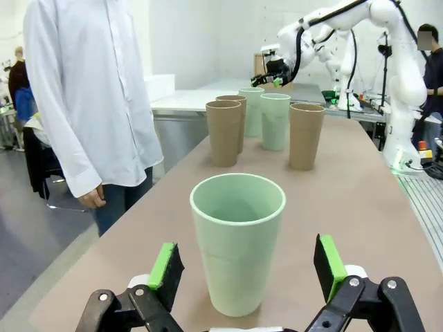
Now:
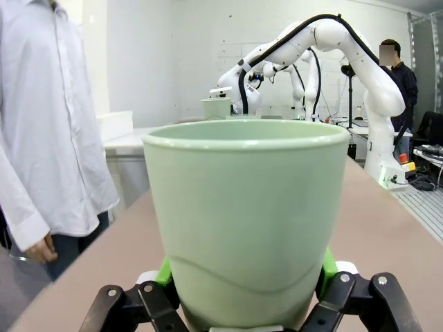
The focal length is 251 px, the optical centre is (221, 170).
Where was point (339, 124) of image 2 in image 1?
[373, 100]
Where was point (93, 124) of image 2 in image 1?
[142, 93]
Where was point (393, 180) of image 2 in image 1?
[408, 164]
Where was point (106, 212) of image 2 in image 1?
[151, 168]
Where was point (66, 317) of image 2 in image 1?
[127, 247]
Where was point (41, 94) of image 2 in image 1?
[99, 70]
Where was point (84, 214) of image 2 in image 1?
[135, 170]
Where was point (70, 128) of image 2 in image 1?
[123, 97]
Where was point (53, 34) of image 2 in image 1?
[106, 17]
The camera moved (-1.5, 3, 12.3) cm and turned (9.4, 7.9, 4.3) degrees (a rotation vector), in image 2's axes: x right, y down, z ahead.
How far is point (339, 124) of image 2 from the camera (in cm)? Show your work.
Same point in image 1: (373, 100)
Lens distortion: too large to triangulate
Depth by eye: about 240.7 cm
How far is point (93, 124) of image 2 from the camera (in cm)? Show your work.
Same point in image 1: (142, 93)
Lens distortion: too large to triangulate
Depth by eye: about 69.0 cm
